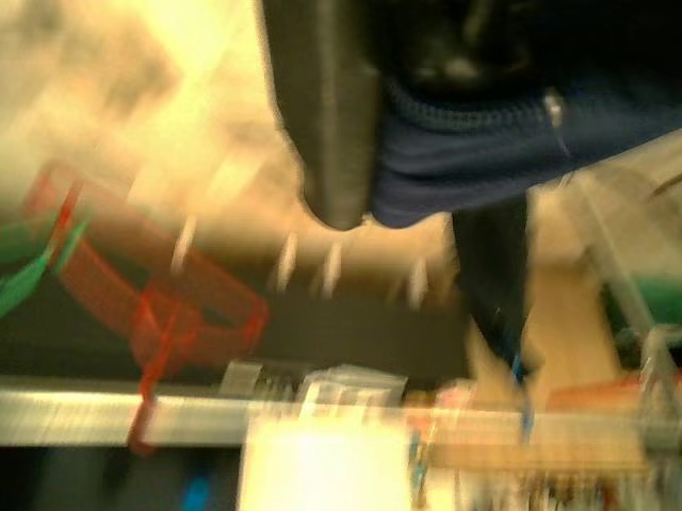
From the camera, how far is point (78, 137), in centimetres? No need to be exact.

110 centimetres.

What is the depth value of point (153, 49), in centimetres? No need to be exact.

91 centimetres.

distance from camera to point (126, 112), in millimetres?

1035 millimetres.

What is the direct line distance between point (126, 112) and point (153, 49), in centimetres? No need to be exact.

20 centimetres.

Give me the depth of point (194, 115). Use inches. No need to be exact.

41 inches.

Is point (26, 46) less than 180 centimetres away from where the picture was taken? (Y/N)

Y.

